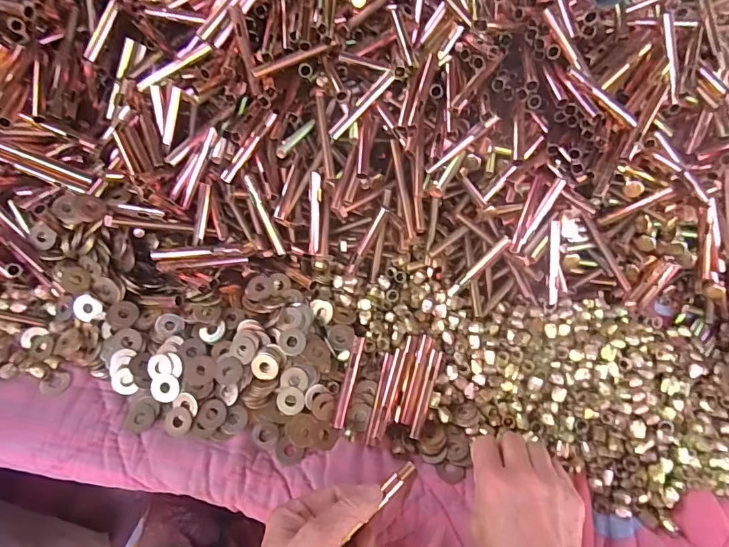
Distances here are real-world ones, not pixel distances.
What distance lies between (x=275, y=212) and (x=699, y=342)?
0.48 m

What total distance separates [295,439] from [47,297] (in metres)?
0.28

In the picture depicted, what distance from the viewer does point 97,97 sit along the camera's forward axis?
485 mm

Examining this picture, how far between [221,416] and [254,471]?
0.186ft

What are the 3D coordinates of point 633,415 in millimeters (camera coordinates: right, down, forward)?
(245, 129, 421)

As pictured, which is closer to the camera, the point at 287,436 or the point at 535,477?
the point at 535,477

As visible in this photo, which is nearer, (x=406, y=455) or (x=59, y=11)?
(x=406, y=455)

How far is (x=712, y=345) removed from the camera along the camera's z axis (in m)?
0.52

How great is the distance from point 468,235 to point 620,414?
0.22m

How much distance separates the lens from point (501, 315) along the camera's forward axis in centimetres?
47.2

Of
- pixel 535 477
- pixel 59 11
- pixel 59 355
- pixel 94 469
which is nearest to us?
pixel 535 477

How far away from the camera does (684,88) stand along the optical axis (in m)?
0.45

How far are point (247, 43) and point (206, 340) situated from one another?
288mm

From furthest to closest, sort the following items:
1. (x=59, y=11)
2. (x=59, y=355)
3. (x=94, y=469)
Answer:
(x=59, y=11) → (x=59, y=355) → (x=94, y=469)

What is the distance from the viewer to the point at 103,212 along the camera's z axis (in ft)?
1.45

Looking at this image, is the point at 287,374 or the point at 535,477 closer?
the point at 535,477

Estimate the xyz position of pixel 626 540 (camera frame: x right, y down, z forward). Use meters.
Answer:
(0.219, 0.224, 0.388)

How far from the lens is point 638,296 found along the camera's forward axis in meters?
0.50

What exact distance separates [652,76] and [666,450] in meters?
0.35

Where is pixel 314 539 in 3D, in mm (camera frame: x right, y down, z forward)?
(-32, 169, 293)

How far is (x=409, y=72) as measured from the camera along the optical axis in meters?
0.46

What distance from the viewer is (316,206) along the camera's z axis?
46.8 centimetres

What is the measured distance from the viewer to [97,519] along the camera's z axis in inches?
33.22
